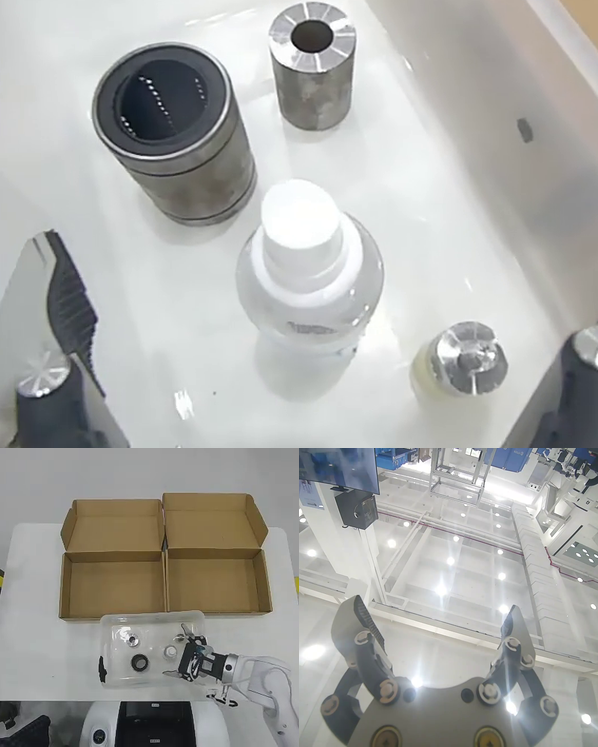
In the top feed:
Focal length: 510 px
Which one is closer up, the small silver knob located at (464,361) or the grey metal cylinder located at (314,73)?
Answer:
the small silver knob
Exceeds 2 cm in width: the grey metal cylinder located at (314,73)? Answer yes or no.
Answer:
yes
